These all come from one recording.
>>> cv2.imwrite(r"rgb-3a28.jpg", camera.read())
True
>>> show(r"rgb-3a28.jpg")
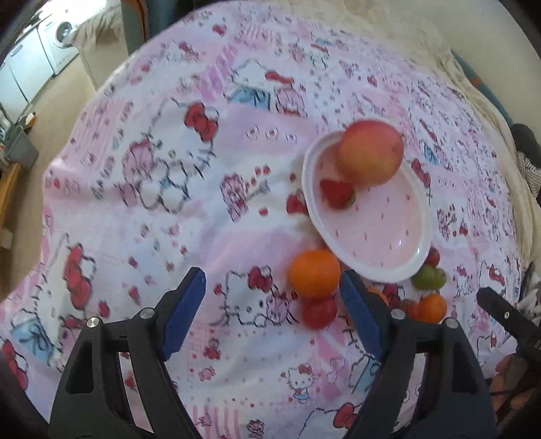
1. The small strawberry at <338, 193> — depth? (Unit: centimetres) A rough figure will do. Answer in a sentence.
The camera is 21cm from the small strawberry at <338, 193>.
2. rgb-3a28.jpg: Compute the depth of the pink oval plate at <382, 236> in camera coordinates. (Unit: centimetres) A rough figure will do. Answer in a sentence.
The camera is 23cm from the pink oval plate at <382, 236>.
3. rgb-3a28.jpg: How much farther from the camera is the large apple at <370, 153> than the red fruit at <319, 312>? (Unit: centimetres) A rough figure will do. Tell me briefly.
Roughly 3cm farther from the camera.
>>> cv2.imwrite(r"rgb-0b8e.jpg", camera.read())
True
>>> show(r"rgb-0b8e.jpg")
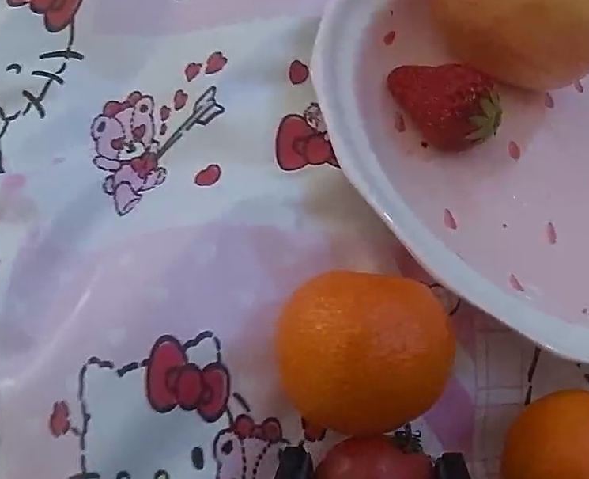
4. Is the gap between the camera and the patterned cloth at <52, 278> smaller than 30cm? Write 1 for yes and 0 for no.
1
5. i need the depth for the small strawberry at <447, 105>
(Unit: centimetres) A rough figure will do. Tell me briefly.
Roughly 15cm.
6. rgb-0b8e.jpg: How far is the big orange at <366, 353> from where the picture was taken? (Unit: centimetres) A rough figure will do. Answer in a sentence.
It's roughly 10cm from the lens.
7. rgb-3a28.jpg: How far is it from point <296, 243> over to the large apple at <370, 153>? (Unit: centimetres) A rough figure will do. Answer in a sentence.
That's roughly 12cm.
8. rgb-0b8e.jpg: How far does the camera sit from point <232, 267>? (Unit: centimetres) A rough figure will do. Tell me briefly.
Maybe 13cm.
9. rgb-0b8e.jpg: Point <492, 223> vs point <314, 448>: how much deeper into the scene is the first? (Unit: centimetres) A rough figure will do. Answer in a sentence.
Point <492, 223> is farther by 4cm.
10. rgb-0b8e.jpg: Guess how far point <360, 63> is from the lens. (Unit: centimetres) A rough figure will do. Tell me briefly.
Depth: 16cm.
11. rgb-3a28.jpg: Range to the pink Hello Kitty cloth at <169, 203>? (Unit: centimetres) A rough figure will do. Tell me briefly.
About 17cm.
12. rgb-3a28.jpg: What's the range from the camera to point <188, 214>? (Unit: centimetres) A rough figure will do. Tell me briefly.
18cm from the camera.
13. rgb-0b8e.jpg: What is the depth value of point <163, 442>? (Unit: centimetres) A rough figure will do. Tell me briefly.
12cm from the camera.
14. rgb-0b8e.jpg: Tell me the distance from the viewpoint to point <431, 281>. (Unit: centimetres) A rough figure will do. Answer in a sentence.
The depth is 14cm.
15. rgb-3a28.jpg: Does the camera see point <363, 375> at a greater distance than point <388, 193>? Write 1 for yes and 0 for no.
0
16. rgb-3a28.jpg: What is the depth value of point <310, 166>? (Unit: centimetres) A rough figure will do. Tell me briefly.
About 21cm.
